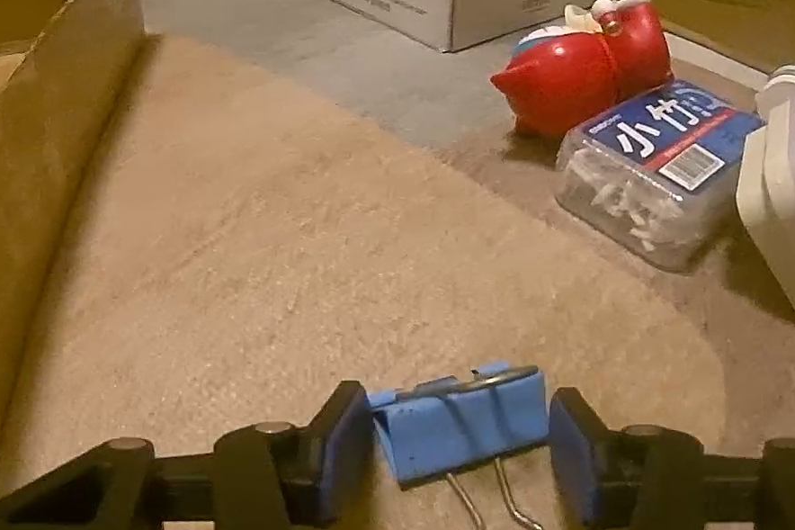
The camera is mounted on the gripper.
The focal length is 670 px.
Suppose you tipped the photo onto its side so its top edge faced right. Which of the red figurine or the blue binder clip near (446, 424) would sit nearer the left edge? the blue binder clip
Which side of the red figurine would you tap to send it away from the middle of the picture, right or left? left
If the camera pans left, does the red figurine leave the frame later or earlier than whatever is at the centre right now? earlier
Which of the red figurine or the blue binder clip has the larger y coordinate if y increases downward in the image? the blue binder clip
Which direction should the blue binder clip be pushed, toward the camera or away from the camera, so it ends up the same distance from the lens as the red figurine? away from the camera
Flicking between left and right images of a stereo camera here, which would appear to jump less: the red figurine or the blue binder clip? the red figurine
